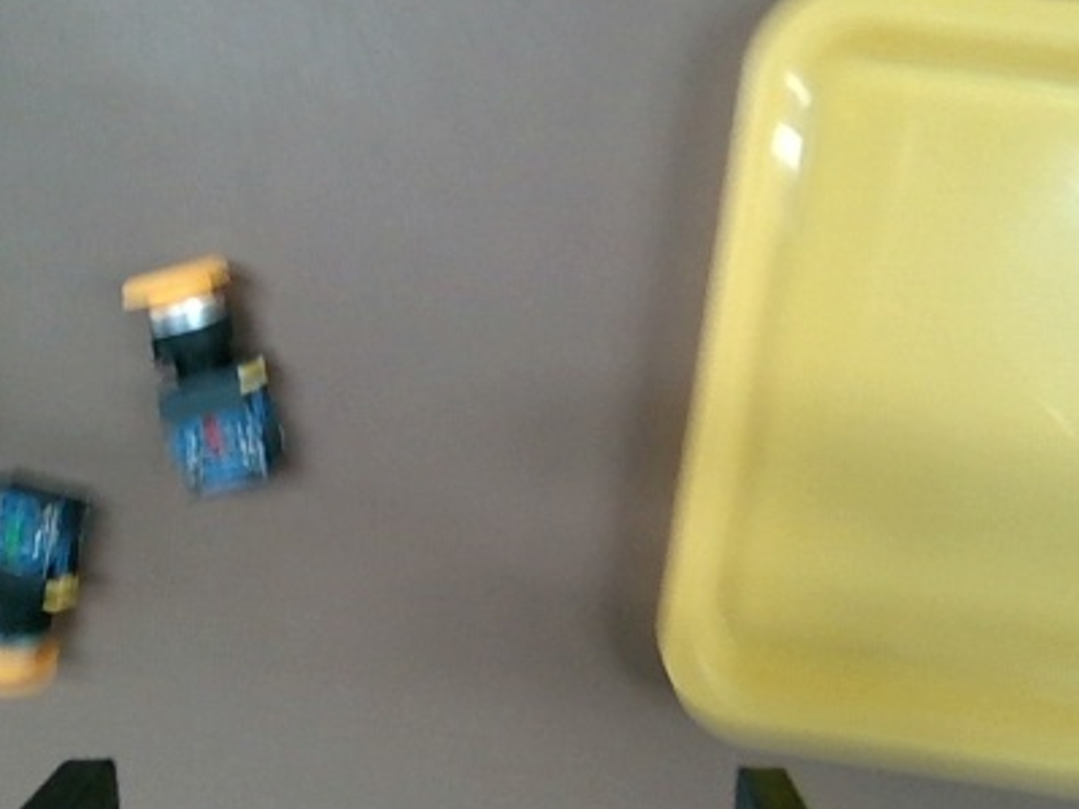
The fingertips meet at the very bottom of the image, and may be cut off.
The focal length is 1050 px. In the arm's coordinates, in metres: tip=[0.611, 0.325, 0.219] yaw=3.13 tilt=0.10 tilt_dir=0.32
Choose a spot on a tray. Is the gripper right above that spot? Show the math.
Tray: at (1042, 377)
Spot straight below the gripper: (534, 472)
Gap right in the image ≈ 0.183 m
Gap up in the image ≈ 0.036 m
Image right, in the arm's axes = (cos(yaw), sin(yaw)) = (cos(3.13), sin(3.13)) = (-1.000, 0.012)
Image up, in the arm's axes = (-sin(yaw), cos(yaw)) = (-0.012, -1.000)
Move = gap right × image right + gap up × image up = 0.183 × (-1.000, 0.012) + 0.036 × (-0.012, -1.000) = (-0.183, -0.034) m
New position = tip + move = (0.611, 0.325) + (-0.183, -0.034) = (0.428, 0.291) m
Length of the move = √((-0.183)² + (-0.034)²) = 0.186 m
Lined up (within 0.02 m)? 0.186 ≥ 0.02, so no
